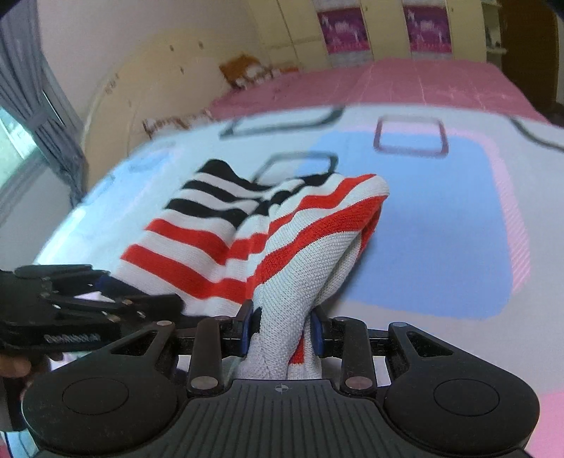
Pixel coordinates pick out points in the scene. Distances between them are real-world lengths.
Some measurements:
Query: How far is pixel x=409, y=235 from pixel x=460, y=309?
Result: about 8.1 cm
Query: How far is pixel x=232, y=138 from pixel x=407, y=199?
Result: about 32.4 cm
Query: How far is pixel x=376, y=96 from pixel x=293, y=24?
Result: about 142.0 cm
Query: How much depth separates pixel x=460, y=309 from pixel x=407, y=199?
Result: about 7.8 cm
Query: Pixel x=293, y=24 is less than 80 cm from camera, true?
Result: nope
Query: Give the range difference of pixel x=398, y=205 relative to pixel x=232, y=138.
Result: about -19.7 cm
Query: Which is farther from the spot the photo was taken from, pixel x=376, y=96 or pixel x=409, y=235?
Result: pixel x=376, y=96
